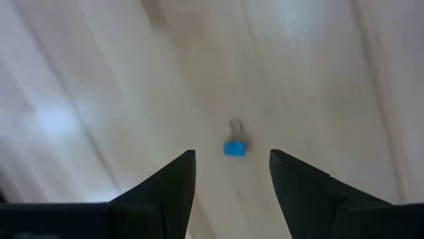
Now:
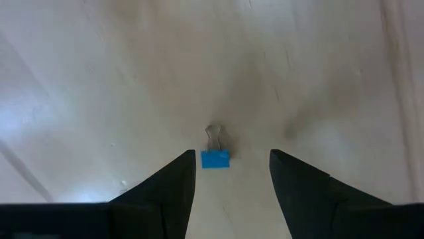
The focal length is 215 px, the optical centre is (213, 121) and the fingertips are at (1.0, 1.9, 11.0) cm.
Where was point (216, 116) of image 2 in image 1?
[236, 115]
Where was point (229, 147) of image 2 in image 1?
[245, 140]
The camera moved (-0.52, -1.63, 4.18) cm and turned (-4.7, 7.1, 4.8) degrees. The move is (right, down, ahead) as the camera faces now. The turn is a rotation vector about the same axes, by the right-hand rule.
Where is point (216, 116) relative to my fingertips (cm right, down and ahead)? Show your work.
Match in image 1: (236, 115)
Lens distortion: small
Without the rotation = (236, 115) rotated by (4.7, -7.1, -4.8) degrees = (208, 97)
Parallax in y = 97 - 116 = -19 px
Pixels from centre = 97 - 121 = -24 px
Depth = (focal length * move down - pixels from centre * move ahead) / parallax = (215 * (-1.63) - (-24) * 4.18) / (-19) = (-350.45 - (-100.32)) / (-19) = -250.13 / (-19) = 13.2 cm
Right of the camera = (x - centre x) * depth / focal length = (216 - 213) * 13.2 / 215 = 0.2 cm
Down from the camera = (y - centre y) * depth / focal length = (116 - 121) * 13.2 / 215 = -0.3 cm
Offset = (right, down, depth) - fingertips = (0.2, -0.3, 13.2) - (1.0, 1.9, 11.0) = (-0.8, -2.2, 2.2) cm
Is that point where the fingertips would close? no
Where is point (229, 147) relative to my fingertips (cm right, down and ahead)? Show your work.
Match in image 1: (245, 140)
Lens distortion: small
Without the rotation = (245, 140) rotated by (4.7, -7.1, -4.8) degrees = (219, 121)
Parallax in y = 121 - 147 = -26 px
Pixels from centre = 121 - 121 = 0 px
Depth = (focal length * move down - pixels from centre * move ahead) / parallax = (215 * (-1.63) - 0 * 4.18) / (-26) = (-350.45 - 0) / (-26) = -350.45 / (-26) = 13.5 cm
Right of the camera = (x - centre x) * depth / focal length = (229 - 213) * 13.5 / 215 = 1.0 cm
Down from the camera = (y - centre y) * depth / focal length = (147 - 121) * 13.5 / 215 = 1.6 cm
Offset = (right, down, depth) - fingertips = (1.0, 1.6, 13.5) - (1.0, 1.9, 11.0) = (0.0, -0.3, 2.5) cm
Is that point where the fingertips would close? no
